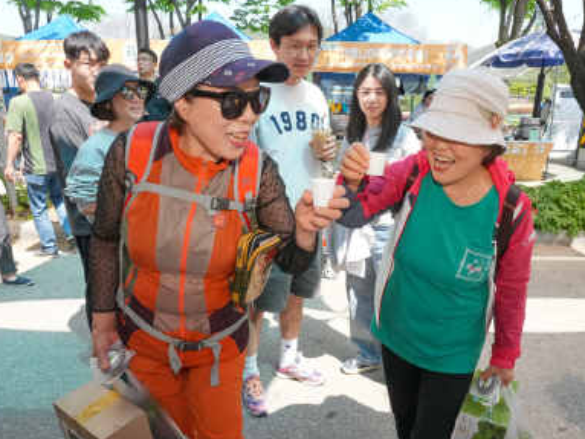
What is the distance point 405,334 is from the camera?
1976 mm

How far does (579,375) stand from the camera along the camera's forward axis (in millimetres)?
3564

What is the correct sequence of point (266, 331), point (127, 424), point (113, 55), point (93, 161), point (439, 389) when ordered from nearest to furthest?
point (127, 424)
point (439, 389)
point (93, 161)
point (266, 331)
point (113, 55)

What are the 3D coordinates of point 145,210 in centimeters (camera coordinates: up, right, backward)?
(3, -51, -176)

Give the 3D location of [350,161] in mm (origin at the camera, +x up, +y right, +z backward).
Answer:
(197, 200, -1716)

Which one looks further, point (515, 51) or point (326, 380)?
point (515, 51)

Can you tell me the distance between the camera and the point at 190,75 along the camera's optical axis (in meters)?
1.63

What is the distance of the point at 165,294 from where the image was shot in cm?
181

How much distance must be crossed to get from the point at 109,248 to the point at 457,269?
4.40 ft

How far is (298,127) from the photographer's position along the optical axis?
116 inches

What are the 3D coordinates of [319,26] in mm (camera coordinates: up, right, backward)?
(1075, 157, -2851)

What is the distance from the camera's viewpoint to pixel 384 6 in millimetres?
19626

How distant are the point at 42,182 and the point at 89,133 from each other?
107 inches

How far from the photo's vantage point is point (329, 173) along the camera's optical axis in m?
2.60

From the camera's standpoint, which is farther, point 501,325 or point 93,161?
point 93,161

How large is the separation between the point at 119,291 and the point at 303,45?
1635 millimetres

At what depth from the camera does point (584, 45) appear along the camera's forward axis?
8114 mm

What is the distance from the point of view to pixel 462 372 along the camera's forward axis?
6.31 ft

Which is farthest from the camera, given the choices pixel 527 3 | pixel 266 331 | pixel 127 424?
pixel 527 3

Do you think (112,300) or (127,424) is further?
(112,300)

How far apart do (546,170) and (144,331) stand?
12.9 m

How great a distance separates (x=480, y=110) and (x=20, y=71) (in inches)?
216

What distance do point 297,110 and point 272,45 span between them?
1.28 ft
